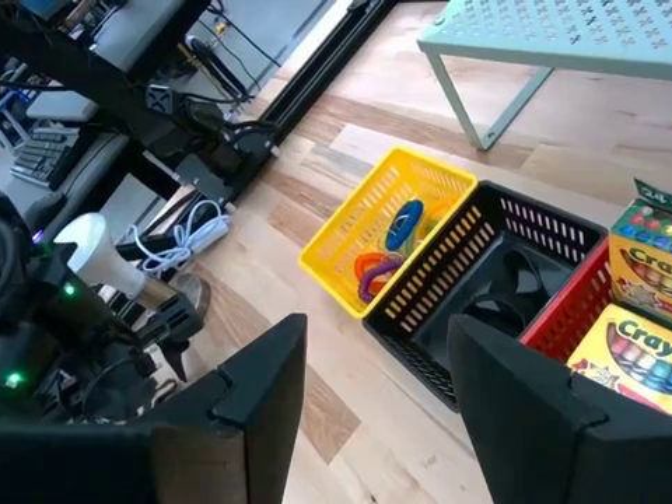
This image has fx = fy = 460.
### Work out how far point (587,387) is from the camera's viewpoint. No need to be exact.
About 0.07 m

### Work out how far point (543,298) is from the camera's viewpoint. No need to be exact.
About 0.35 m

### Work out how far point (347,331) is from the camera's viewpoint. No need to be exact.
About 0.44 m

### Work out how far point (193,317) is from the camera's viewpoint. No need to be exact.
About 0.47 m

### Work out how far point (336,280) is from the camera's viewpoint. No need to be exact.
About 0.46 m

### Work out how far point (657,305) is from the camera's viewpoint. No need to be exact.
About 0.25 m

